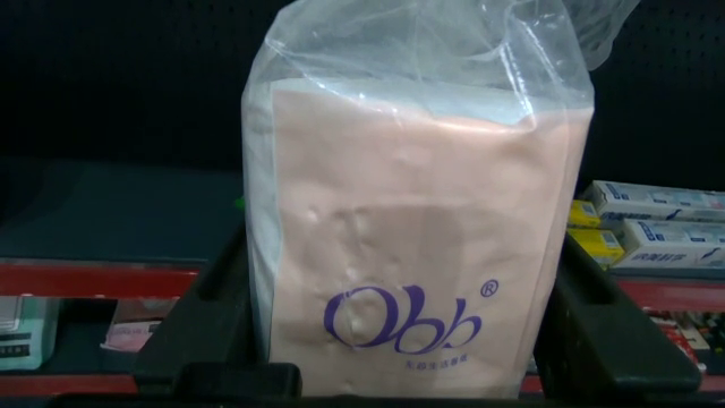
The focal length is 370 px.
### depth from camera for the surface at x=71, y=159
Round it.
46 cm

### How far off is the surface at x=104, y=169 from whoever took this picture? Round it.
45 cm

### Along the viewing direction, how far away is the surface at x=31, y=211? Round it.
40 cm

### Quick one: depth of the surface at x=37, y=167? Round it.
44 cm

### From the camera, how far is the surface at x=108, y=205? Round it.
42 cm

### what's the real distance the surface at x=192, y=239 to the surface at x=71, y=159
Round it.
20 cm

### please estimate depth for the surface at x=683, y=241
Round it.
45 cm

